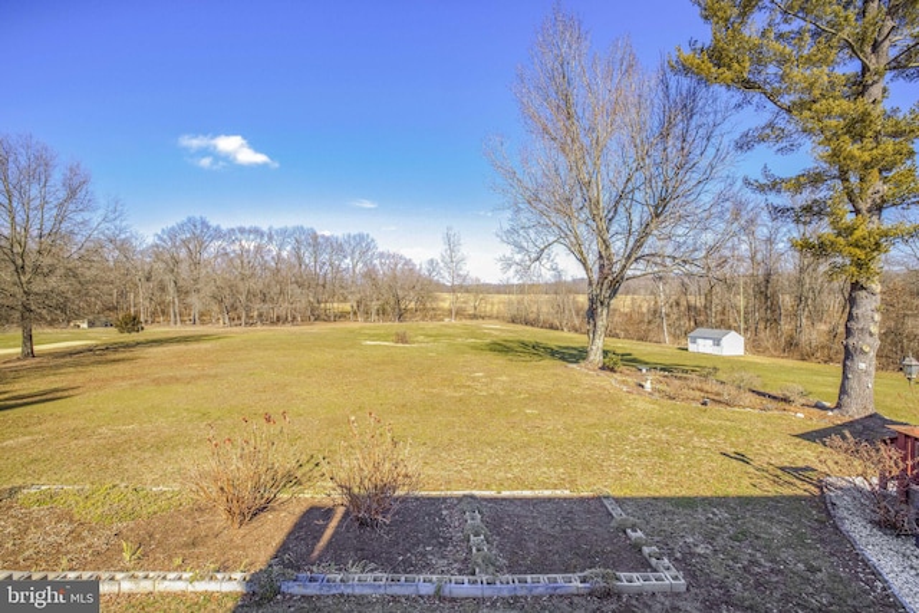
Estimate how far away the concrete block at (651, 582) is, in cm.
305.9
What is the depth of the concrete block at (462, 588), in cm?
296.9
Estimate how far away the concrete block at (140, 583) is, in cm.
296.7
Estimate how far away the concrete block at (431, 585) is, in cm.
300.0
